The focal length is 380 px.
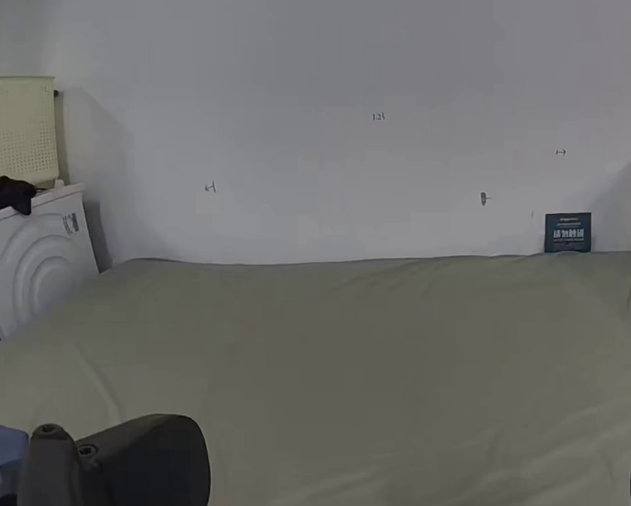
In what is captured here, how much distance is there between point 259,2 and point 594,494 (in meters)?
1.529

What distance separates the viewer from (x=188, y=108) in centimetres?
133.3

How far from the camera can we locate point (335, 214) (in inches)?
51.08

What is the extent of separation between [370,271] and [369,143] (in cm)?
41.5

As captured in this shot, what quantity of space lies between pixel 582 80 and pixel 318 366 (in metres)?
1.165

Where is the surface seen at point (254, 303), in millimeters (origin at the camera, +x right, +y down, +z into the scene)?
(-165, 132, 1016)

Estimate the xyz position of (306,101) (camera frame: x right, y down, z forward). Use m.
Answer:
(-0.049, -0.496, 1.210)

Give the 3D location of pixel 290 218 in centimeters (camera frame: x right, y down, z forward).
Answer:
(-8.9, -11.8, 134.6)

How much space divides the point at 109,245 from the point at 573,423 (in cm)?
181.2

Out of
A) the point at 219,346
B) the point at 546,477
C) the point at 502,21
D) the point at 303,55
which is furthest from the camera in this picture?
the point at 303,55

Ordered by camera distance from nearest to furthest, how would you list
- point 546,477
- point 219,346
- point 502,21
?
1. point 546,477
2. point 219,346
3. point 502,21

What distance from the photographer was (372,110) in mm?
1161

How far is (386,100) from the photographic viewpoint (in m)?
1.138

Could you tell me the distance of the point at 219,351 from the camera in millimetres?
797

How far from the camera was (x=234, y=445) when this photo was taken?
537 millimetres

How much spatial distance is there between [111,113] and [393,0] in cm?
120.3

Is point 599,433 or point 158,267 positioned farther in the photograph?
point 158,267

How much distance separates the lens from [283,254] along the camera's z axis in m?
1.393

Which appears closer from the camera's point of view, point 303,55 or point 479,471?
point 479,471

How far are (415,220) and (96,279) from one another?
118.8 cm

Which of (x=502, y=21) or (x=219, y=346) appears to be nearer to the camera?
(x=219, y=346)

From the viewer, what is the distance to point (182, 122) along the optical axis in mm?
1357

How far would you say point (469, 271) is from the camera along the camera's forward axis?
1.024 m
